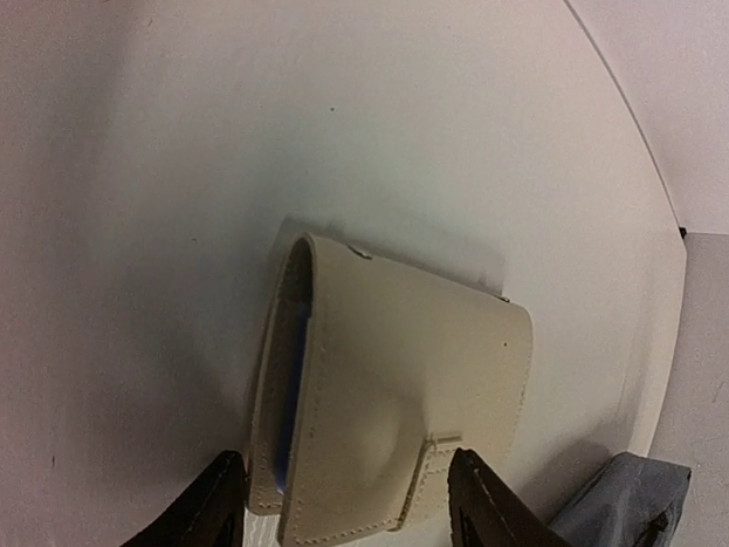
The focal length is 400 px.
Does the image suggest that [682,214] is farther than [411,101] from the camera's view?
Yes

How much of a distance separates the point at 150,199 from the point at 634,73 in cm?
42.8

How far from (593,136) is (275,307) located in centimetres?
25.1

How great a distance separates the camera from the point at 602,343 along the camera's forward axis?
0.266m

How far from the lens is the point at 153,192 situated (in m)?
0.080

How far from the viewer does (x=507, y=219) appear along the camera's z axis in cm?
16.5

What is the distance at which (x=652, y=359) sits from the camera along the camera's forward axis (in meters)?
0.433

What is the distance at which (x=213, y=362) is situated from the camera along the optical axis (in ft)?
0.302

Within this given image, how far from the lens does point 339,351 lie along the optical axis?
0.089 metres

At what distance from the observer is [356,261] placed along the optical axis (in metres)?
0.096

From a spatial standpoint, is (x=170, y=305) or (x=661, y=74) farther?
(x=661, y=74)

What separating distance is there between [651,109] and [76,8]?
1.631 feet

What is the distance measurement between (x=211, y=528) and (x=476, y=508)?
5.6 centimetres

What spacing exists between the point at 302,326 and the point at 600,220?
239 millimetres

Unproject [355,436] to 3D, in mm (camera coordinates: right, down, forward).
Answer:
(-2, 39, 91)

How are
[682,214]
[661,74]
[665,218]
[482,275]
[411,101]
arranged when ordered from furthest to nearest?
[682,214]
[665,218]
[661,74]
[482,275]
[411,101]

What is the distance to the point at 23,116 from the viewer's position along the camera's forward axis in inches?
2.32

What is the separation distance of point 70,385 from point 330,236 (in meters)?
0.078

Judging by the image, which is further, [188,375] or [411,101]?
[411,101]

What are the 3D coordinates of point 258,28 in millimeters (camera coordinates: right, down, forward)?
(-28, -66, 91)

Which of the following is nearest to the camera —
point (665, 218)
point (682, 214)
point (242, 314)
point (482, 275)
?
point (242, 314)

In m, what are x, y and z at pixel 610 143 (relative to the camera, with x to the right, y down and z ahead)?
(0.193, -0.100, 0.260)

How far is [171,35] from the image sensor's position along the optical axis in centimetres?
7.7
